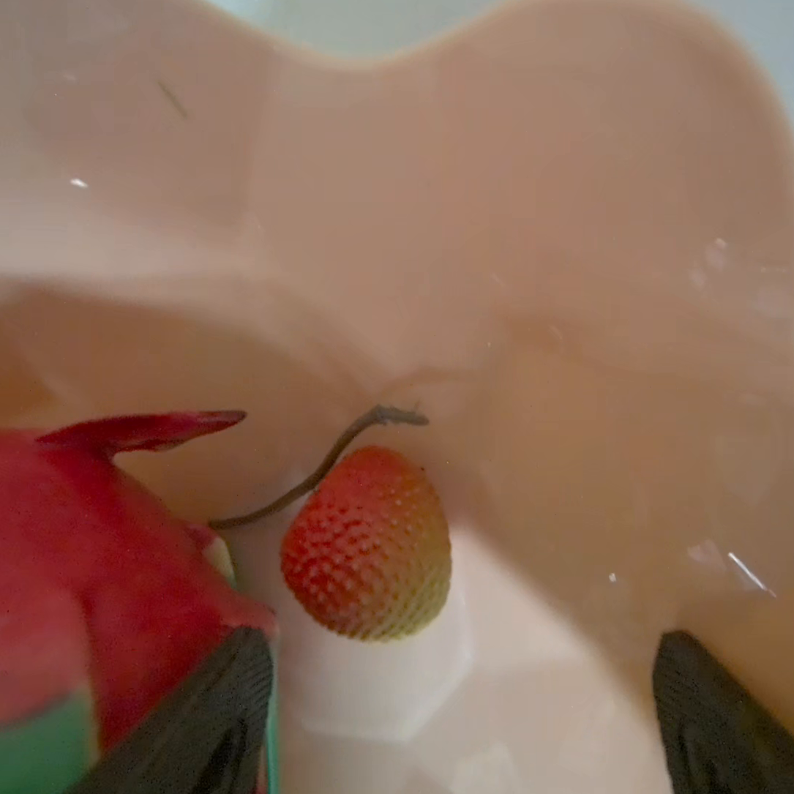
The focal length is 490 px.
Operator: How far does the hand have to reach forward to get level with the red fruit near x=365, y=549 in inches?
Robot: 0.7
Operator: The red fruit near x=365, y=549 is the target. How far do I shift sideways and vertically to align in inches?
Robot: left 0.8 / up 0.4
